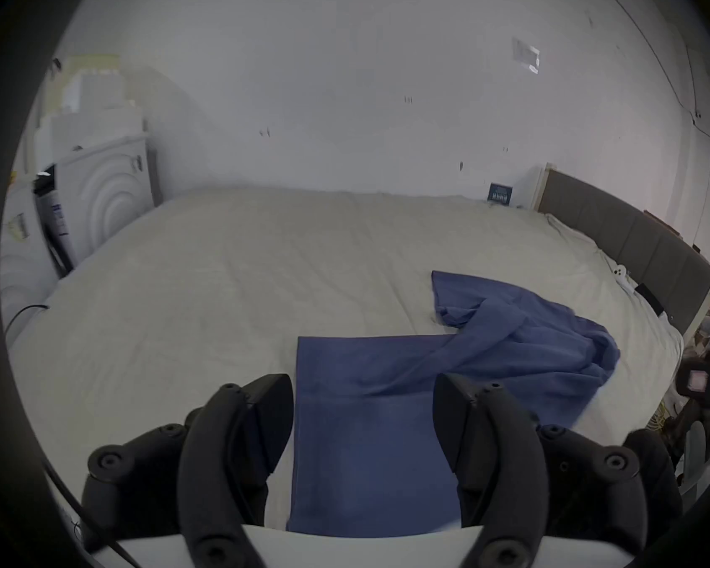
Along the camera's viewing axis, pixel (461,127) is 0.943 m out.
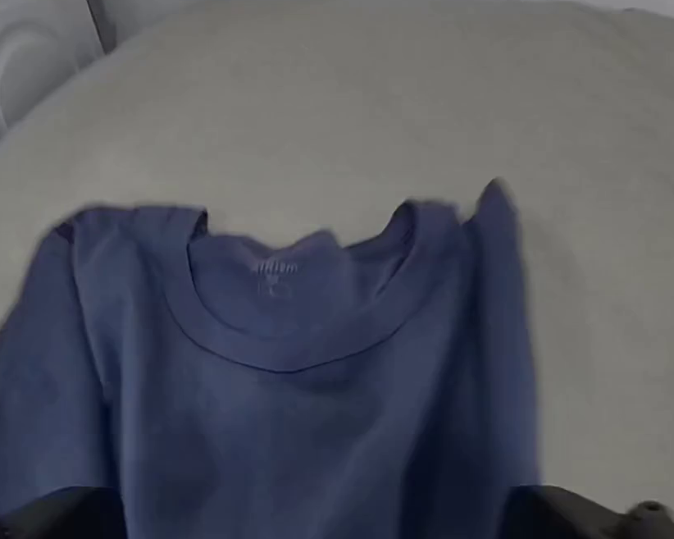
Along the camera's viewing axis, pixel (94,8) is 0.916 m out.
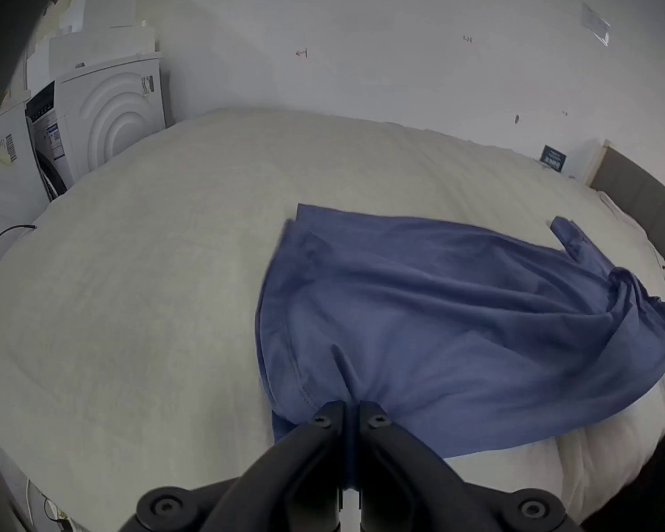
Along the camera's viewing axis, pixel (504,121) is 0.897 m out.
